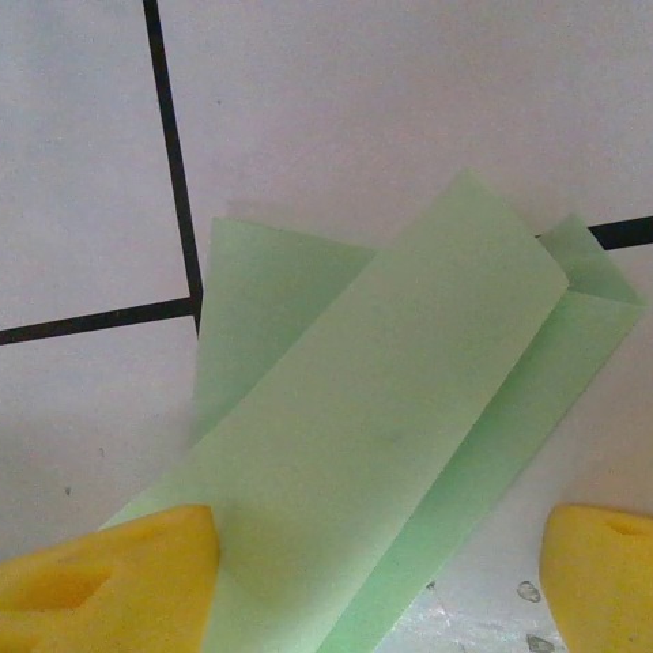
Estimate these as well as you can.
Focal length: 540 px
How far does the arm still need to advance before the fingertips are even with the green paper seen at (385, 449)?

0.3 in.

